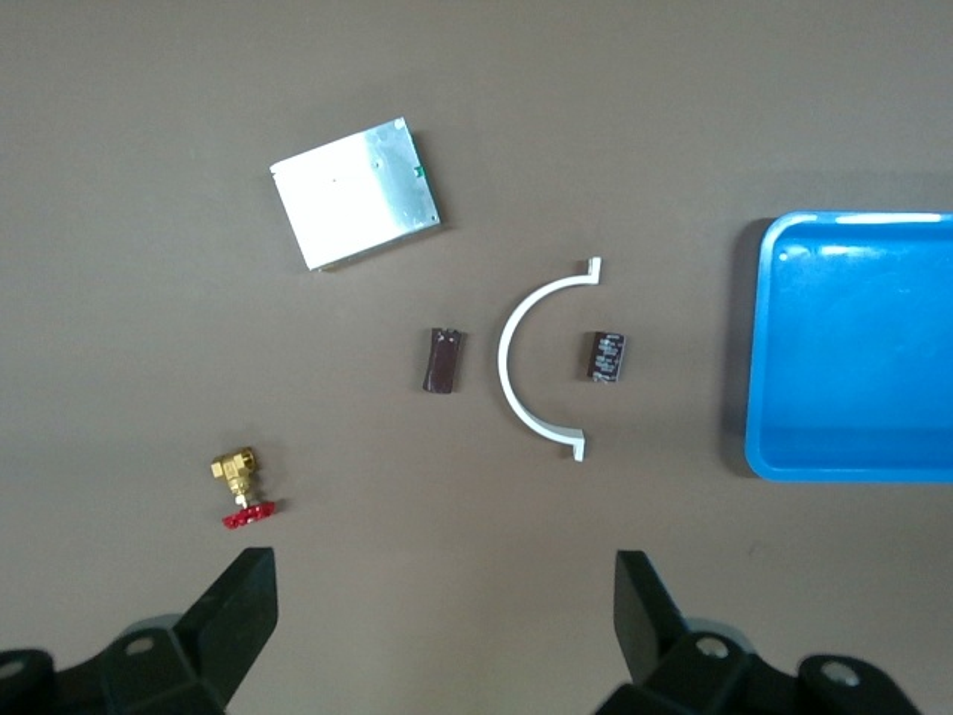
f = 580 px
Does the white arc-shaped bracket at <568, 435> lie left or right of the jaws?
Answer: Right.
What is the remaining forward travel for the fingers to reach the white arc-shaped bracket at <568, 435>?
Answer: 15.9 in.
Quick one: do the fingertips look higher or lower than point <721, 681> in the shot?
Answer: Higher.
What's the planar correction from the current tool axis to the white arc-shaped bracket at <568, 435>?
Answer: Right 3.8 in, then down 1.7 in.
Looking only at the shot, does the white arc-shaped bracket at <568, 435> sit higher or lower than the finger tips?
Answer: Higher.
